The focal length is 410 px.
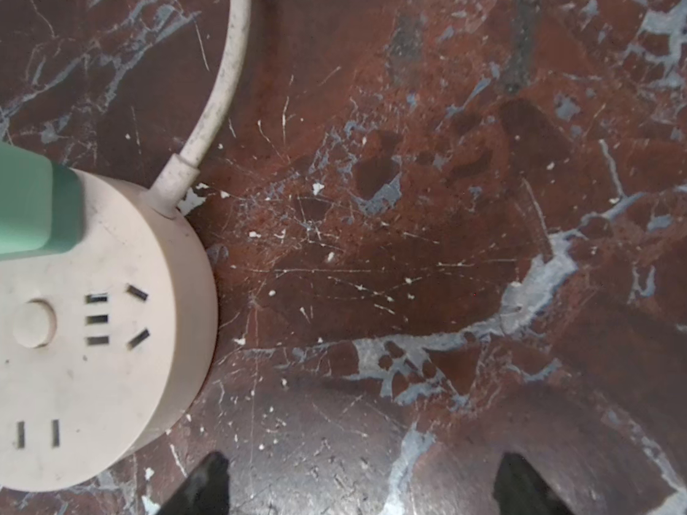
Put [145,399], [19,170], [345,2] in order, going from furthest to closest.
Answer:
[345,2] → [145,399] → [19,170]

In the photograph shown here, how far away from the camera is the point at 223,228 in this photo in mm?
163

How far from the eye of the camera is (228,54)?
0.144 meters

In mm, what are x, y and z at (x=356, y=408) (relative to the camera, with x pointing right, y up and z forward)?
(5, -51, 153)

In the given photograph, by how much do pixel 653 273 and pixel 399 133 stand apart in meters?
0.098

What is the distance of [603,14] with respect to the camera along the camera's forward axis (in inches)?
5.53

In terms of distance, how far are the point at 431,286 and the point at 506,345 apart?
3.2 centimetres

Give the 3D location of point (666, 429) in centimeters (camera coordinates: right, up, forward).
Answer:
(10.7, -5.3, 13.6)

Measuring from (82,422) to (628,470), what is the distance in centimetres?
17.9

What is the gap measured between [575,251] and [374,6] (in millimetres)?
113

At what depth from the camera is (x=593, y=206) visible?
0.140 m

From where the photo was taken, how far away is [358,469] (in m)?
0.153

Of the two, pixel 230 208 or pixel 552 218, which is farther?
pixel 230 208

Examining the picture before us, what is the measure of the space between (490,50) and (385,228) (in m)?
0.072

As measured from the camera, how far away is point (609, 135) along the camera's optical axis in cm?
14.0

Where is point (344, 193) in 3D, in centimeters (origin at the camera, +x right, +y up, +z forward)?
(0.1, 2.3, 15.5)

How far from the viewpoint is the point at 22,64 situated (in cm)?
18.0

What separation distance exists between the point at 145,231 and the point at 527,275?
0.130 metres

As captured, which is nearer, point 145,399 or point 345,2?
point 145,399

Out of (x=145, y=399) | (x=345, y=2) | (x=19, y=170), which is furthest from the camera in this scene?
(x=345, y=2)

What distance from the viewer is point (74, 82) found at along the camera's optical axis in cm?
17.6

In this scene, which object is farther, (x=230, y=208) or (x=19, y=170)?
(x=230, y=208)

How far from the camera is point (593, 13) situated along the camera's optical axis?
5.55 inches
